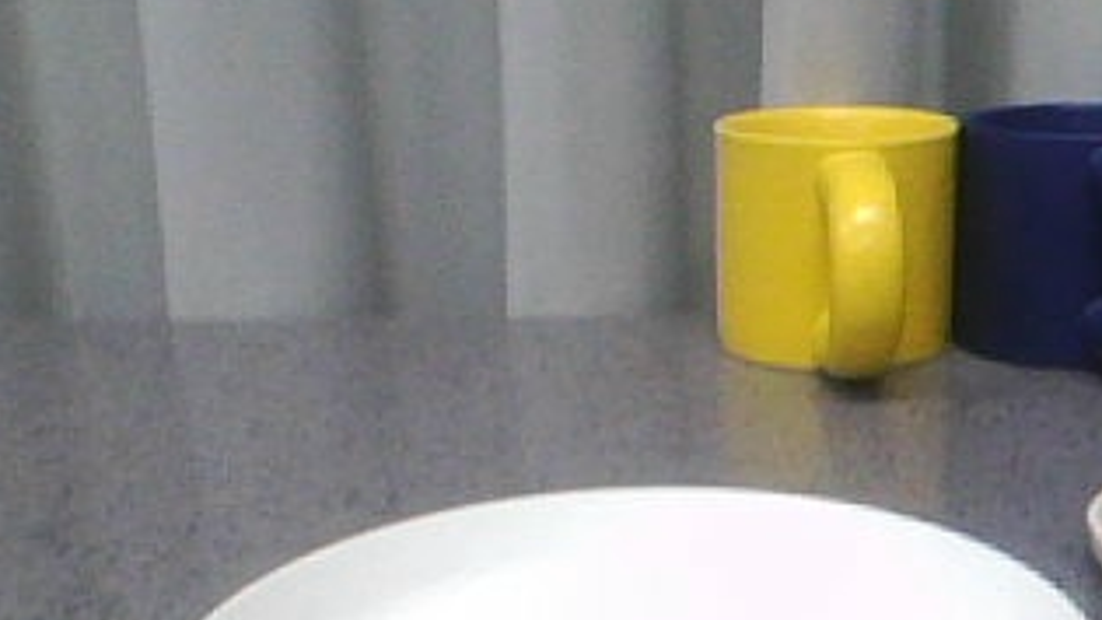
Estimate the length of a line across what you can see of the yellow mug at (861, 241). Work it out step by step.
True size ≈ 8.1 cm
Endpoints: (718, 241), (949, 241)
Size in the image = 949 − 718 = 231 px
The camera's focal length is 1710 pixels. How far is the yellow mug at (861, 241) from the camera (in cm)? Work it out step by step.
Depth = focal length × true size ÷ size in the image = 1710 × 8.1 ÷ 231 = 60.0 cm
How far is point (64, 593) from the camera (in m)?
0.423
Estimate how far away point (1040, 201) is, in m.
0.583
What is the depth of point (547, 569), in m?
0.418
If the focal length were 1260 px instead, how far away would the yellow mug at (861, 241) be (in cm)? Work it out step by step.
Depth = focal length × true size ÷ size in the image = 1260 × 8.1 ÷ 231 = 44.2 cm
